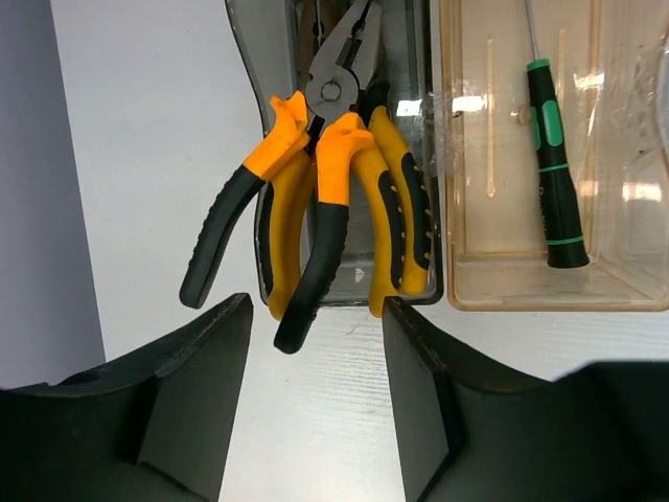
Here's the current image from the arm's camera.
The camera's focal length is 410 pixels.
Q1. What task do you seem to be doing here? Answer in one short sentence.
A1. I seem to be sorting hand tools into or out of bins.

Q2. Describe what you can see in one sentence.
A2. Your dark gripper jaws are over a white surface, facing a bin of pliers with orange, yellow and black handles, next to a translucent amber bin holding a black and green screwdriver.

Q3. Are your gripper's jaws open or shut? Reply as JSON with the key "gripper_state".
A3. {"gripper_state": "open"}

Q4. Tell me by how much the point at (492, 184) is farther from the camera than the amber bin at (523, 288). Reply in plain English.
A4. Around 3.9 cm deeper.

